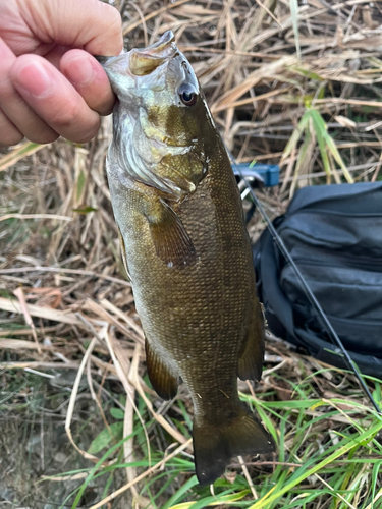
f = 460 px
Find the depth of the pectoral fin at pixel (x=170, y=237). roughly 21.8 centimetres
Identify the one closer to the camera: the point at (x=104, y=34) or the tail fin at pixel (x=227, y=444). the point at (x=104, y=34)
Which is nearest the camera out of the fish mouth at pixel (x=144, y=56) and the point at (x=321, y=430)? the fish mouth at pixel (x=144, y=56)
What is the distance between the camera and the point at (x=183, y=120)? roughly 21.3 centimetres
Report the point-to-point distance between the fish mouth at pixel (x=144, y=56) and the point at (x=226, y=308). roughly 12.5 centimetres
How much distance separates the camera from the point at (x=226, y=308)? roughly 23.5 centimetres
